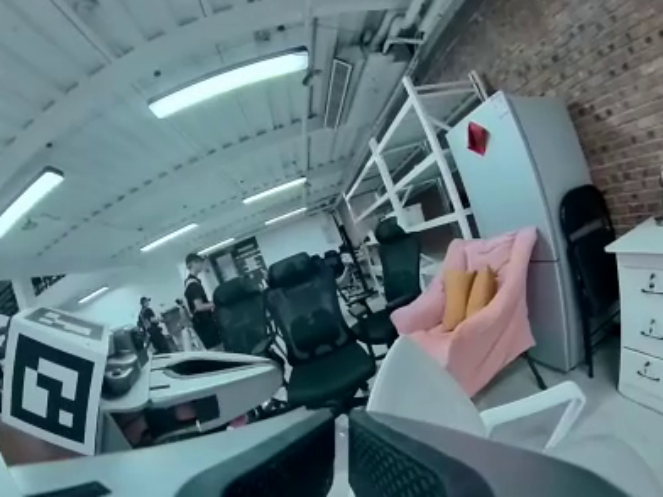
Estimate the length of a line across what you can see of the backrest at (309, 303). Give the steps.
Physical size ≈ 44.6 cm
Edge pixels: (274, 318), (335, 294)
Apparent size = √((335 - 274)² + (318 - 294)²) = 66 px
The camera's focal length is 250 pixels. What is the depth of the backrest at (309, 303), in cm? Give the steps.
Distance from the camera = focal length · physical size / apparent size = 250 · 44.6 / 66 = 168.9 cm
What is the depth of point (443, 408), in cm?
42.0
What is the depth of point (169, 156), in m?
2.570
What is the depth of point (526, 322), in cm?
109.3
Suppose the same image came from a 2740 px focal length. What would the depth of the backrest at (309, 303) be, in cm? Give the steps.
Distance from the camera = focal length · physical size / apparent size = 2740 · 44.6 / 66 = 1851.6 cm
